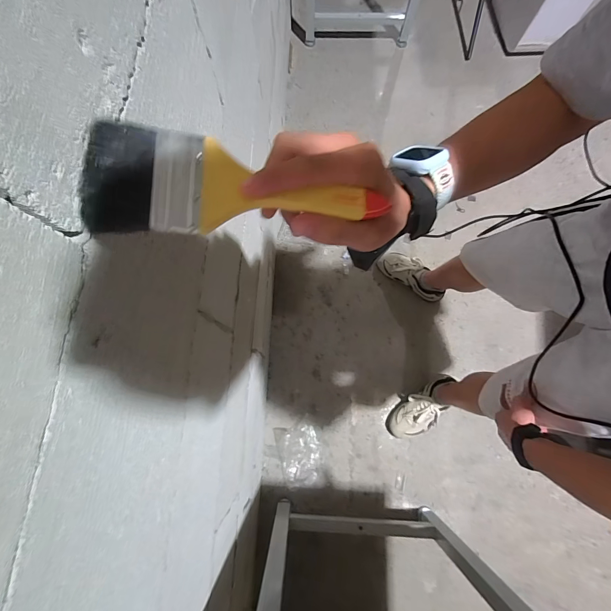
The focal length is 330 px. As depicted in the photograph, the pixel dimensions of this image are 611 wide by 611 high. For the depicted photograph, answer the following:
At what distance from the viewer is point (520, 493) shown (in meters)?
1.075

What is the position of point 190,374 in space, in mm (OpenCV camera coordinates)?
(-131, 77, 371)

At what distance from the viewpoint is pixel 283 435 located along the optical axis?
1.139 meters

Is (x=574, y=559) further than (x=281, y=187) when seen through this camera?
Yes

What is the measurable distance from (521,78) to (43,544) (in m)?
2.051

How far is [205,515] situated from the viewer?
0.476 m

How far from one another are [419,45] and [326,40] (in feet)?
1.387

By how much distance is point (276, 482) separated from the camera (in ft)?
3.607

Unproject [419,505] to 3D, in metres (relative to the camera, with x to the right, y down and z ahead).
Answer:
(0.361, 0.629, 1.088)

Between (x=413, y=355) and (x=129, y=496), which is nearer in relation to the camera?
(x=129, y=496)

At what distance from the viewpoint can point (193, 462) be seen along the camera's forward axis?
0.403 metres

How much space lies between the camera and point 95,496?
0.690 ft

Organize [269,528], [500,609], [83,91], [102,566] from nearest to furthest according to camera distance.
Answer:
[83,91] → [102,566] → [500,609] → [269,528]

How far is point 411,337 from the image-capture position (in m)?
1.199

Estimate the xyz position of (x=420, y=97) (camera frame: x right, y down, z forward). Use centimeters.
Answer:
(51.3, -93.6, 141.2)

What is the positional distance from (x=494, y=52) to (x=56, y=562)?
2060mm

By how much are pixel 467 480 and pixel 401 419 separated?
288 millimetres

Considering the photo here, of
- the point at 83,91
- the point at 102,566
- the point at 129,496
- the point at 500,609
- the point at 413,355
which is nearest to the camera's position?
the point at 83,91

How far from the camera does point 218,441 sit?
0.517 m

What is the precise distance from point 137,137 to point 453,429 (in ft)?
4.040

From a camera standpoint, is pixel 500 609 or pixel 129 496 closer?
pixel 129 496

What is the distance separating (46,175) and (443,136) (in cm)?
167.0

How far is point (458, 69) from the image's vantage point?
1439 millimetres
